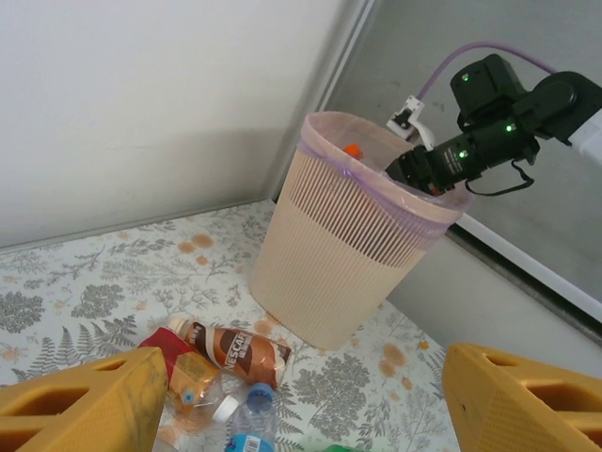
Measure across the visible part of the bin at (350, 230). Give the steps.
Actual span ≈ 20.7 cm
Edges: (284, 185), (401, 278)
Apparent span = √((401 − 284)² + (278 − 185)²) = 149 px
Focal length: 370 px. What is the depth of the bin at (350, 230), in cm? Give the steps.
Distance = focal length × actual span / apparent span = 370 × 20.7 / 149 = 51.4 cm
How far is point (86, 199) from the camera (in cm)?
61.0
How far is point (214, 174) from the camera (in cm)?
80.9
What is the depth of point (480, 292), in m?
0.78
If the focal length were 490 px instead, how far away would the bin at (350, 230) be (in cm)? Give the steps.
Distance = focal length × actual span / apparent span = 490 × 20.7 / 149 = 68.1 cm
